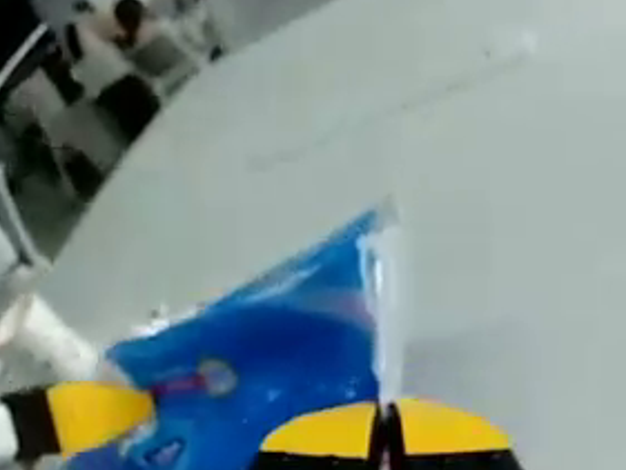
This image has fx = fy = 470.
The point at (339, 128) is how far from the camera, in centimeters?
About 43.7 cm from the camera.

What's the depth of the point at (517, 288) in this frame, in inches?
About 8.4 in from the camera.

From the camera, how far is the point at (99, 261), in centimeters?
57.3 cm from the camera.

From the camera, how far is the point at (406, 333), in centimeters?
Depth: 23.5 cm.

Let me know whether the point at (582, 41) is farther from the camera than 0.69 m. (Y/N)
N.

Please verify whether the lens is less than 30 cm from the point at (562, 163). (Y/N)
Y.

